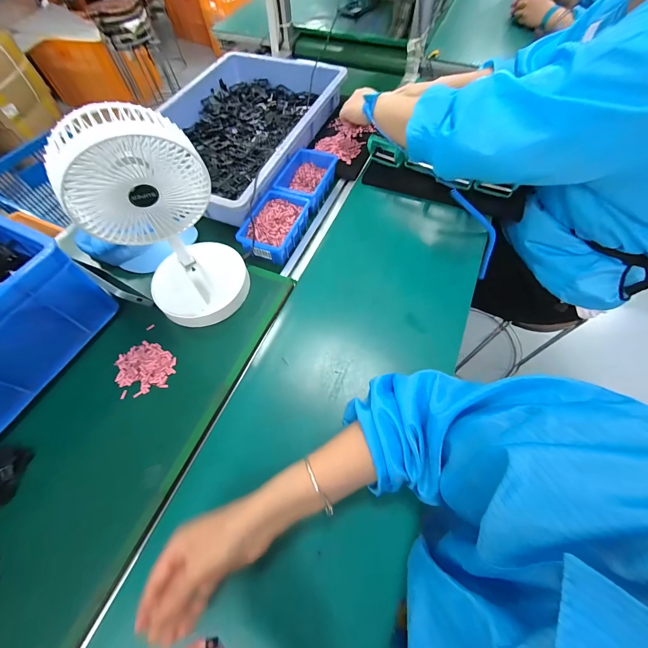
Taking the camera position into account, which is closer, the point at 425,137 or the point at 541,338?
the point at 425,137

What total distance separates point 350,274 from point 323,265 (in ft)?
0.177

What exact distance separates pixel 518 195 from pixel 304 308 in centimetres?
51.8

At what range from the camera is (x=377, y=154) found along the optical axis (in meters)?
0.697

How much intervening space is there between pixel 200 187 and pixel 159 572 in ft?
1.466

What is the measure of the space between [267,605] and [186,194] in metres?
0.519

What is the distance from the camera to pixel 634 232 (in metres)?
0.538

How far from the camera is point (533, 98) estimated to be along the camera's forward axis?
402 millimetres

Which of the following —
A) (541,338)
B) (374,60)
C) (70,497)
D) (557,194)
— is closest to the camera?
(70,497)

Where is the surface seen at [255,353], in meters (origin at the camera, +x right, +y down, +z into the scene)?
(-0.111, 0.048, 0.482)

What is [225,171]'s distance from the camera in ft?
2.289

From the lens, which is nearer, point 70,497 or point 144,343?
point 70,497

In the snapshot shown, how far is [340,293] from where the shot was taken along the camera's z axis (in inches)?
21.78

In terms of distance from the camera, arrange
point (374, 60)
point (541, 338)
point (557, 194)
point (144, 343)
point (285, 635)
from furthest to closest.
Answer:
1. point (541, 338)
2. point (374, 60)
3. point (557, 194)
4. point (144, 343)
5. point (285, 635)

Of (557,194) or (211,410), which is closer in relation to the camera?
(211,410)

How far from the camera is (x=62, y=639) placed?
314mm

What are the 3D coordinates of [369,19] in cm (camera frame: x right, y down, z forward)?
(16.4, -108.8, 106.5)

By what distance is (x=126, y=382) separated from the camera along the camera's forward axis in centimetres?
45.3

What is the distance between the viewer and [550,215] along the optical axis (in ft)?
2.045

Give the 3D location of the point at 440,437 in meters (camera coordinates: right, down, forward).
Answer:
(0.123, 0.120, 0.313)

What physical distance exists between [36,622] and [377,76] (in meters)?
1.554

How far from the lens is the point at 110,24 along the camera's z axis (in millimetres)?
1828

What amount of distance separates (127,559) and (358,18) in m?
1.586
